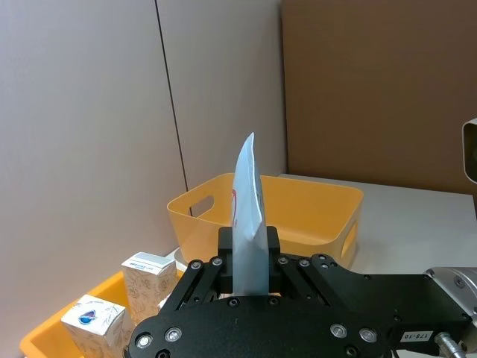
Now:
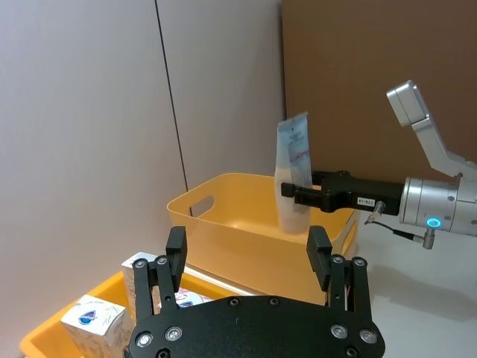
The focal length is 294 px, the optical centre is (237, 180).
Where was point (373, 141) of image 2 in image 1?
[373, 141]
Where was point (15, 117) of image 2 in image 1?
[15, 117]
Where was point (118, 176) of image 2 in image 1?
[118, 176]
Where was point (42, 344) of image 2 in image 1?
[42, 344]
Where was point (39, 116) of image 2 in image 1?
[39, 117]
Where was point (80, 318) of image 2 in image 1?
[80, 318]
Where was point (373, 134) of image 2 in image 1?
[372, 134]
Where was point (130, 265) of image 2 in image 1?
[130, 265]
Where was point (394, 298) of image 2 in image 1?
hidden
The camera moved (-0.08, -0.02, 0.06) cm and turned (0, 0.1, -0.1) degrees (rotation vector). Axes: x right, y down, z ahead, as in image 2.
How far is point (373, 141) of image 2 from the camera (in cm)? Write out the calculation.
Match in image 1: (373, 141)
Lens distortion: small
Without the rotation = (373, 141) rotated by (0, -0.1, 0.1) degrees = (372, 141)
Disparity in x = 372 - 373 = -1 px, too small to triangulate
Depth ~ 80.0 cm
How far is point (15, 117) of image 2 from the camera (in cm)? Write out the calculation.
Match in image 1: (15, 117)
Lens distortion: small
Without the rotation = (15, 117) rotated by (0, -0.1, 0.1) degrees = (14, 117)
Disparity in x = 14 - 15 = -1 px, too small to triangulate
Depth ~ 34.5 cm
